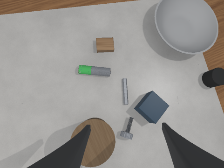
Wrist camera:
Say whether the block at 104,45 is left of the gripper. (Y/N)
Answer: Y
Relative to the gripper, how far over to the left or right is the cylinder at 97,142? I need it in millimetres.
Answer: Left by 31 millimetres
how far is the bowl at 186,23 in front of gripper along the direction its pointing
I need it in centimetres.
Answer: About 21.7 centimetres
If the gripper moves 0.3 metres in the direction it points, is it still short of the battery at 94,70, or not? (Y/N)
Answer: N
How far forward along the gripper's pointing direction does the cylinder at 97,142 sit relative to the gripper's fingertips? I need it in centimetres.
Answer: About 3.3 centimetres
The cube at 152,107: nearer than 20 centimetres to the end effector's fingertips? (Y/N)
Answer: Y
